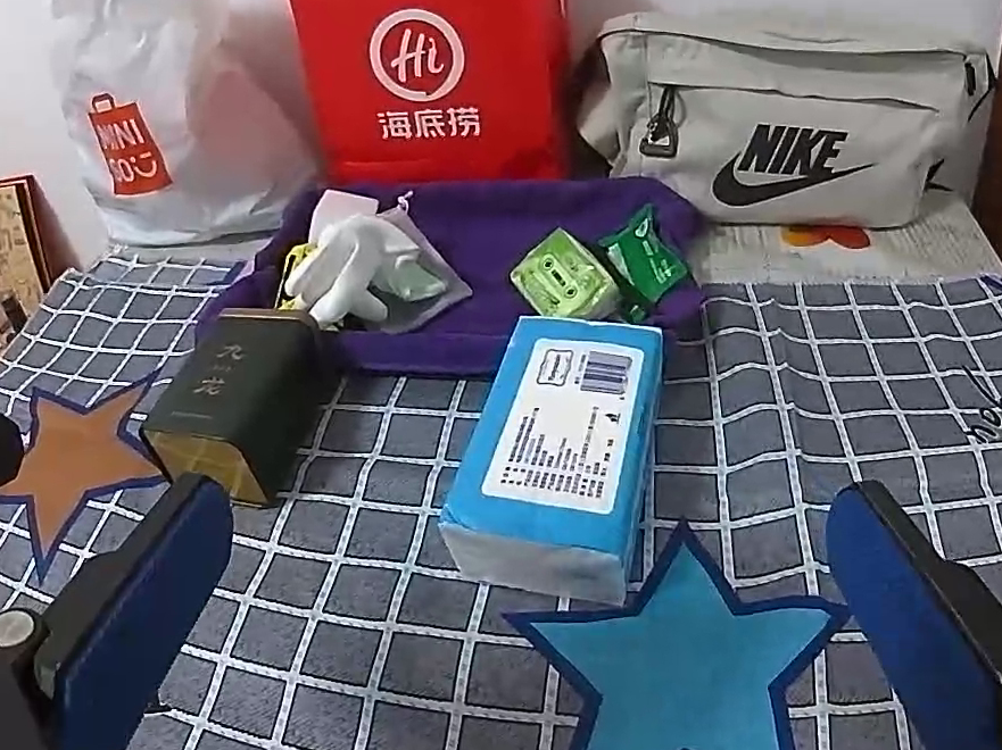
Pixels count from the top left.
Query: Which is further off, the grey Nike bag seen at (766, 115) or the blue star seen at (684, 674)?
Result: The grey Nike bag
Query: Wider than 5.3 in? I mean the tissue pack seen at (545, 500).
Result: No
Query: Tell me the distance between the green wipes packet seen at (563, 280) and the tissue pack seen at (545, 500). I need it in inches.
Result: 8.2 in
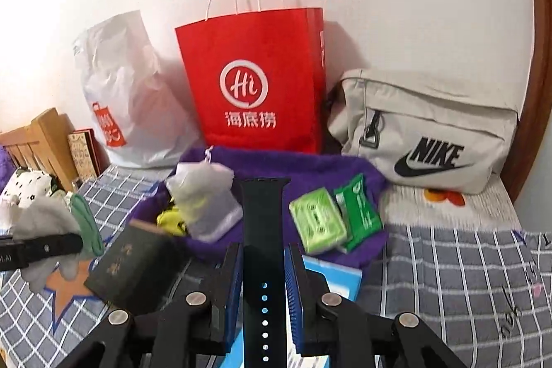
Query: Which is further off, the green wipes packet seen at (319, 224) or the red paper shopping bag seen at (255, 69)?
Result: The red paper shopping bag
Query: Wider than 4.2 in? I mean the green wipes packet seen at (319, 224).
Result: No
Query: Tell me the distance between the grey Nike bag seen at (427, 132) and the red paper shopping bag seen at (255, 69). I need it in inches.
Result: 11.2 in
